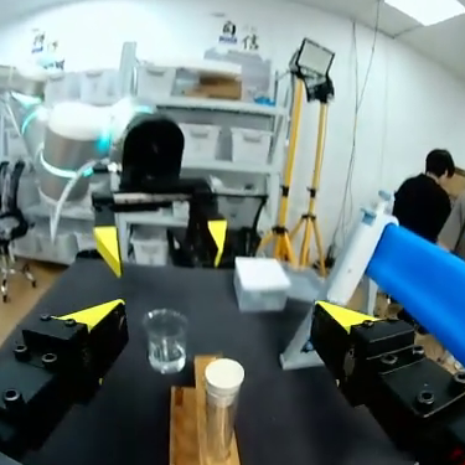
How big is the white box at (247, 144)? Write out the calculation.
True size: about 25.8 cm
Endpoints: (232, 144), (269, 146)
Size in the image = sqrt((269 - 232)^2 + (146 - 144)^2) = 37 px
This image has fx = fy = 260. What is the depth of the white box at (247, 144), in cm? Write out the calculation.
Depth = focal length * true size / size in the image = 260 * 25.8 / 37 = 181.3 cm
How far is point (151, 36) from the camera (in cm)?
192.7
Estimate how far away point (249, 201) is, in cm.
180.9
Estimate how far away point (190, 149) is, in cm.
174.1
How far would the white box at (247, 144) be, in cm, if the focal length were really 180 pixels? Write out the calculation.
Depth = focal length * true size / size in the image = 180 * 25.8 / 37 = 125.5 cm
